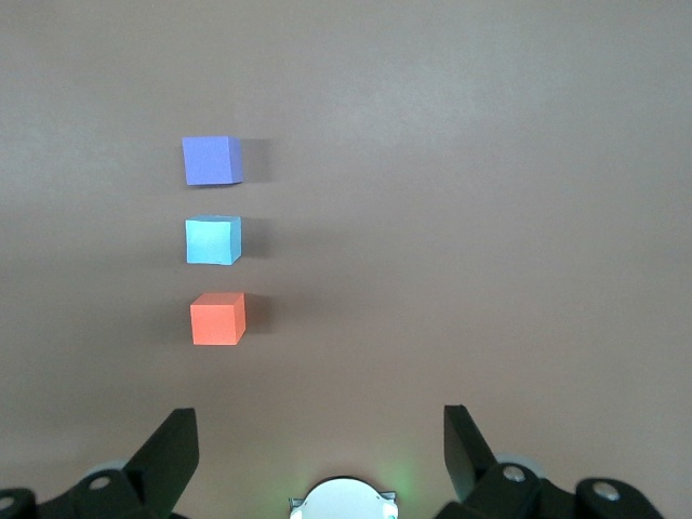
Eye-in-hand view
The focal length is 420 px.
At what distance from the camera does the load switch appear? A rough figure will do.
I can't see the load switch here.
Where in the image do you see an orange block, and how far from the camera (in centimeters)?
[216, 319], 59cm
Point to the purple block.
[210, 160]
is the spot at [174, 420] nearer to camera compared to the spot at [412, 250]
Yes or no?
yes
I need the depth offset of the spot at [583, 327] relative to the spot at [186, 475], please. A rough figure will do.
52cm
